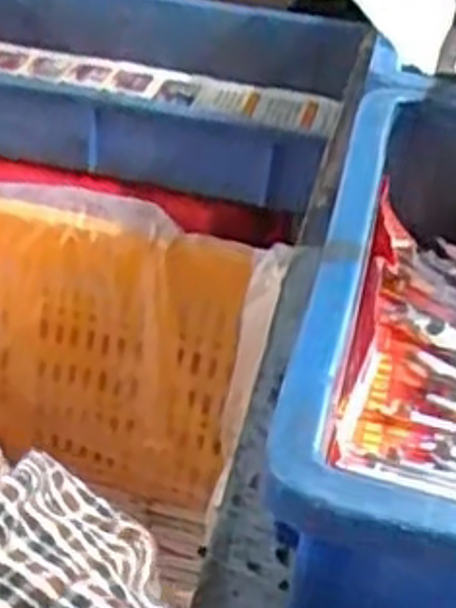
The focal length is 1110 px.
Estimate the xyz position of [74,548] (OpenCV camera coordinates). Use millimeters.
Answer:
(-36, 57, 254)

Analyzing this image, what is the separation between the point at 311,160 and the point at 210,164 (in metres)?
0.098

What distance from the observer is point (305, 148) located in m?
0.876

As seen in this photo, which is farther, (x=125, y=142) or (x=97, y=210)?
(x=125, y=142)

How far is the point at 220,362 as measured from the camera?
0.813 meters

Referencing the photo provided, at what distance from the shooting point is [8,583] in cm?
23.4

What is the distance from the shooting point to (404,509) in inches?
10.90

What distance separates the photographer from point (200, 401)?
82.5 cm

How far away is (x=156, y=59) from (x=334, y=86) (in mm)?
205

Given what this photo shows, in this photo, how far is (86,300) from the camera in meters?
0.802

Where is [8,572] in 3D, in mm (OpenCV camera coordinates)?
(-48, 58, 235)

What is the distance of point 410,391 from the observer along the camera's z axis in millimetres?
443

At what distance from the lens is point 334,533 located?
282 mm

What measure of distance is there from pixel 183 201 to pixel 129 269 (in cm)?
14.1

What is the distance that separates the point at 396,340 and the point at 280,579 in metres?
0.147

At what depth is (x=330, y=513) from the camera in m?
0.277

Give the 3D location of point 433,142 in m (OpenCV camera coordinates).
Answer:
(0.093, -0.072, 0.533)

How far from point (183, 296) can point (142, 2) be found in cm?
44.8

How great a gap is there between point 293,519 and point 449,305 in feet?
0.717
